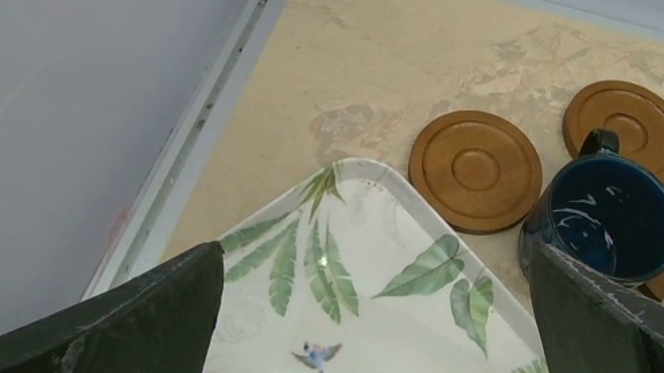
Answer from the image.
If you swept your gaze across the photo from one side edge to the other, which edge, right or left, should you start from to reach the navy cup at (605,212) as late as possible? Left
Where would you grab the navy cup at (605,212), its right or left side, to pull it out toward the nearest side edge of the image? Right
